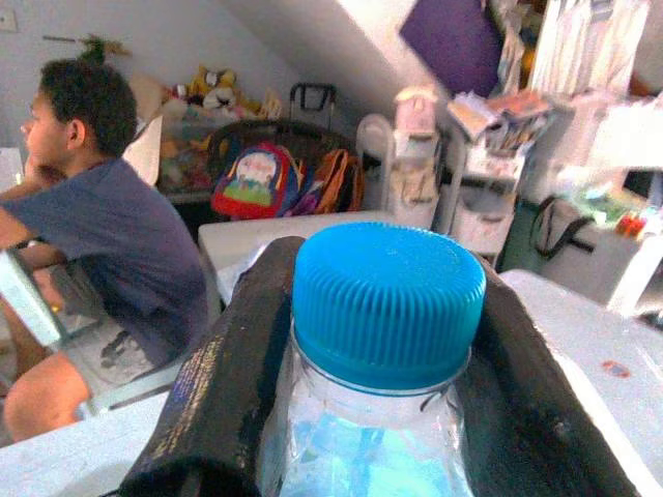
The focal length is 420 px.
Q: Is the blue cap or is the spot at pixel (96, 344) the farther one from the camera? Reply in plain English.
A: Seen from the camera, of the blue cap and the spot at pixel (96, 344) the further one is the spot at pixel (96, 344).
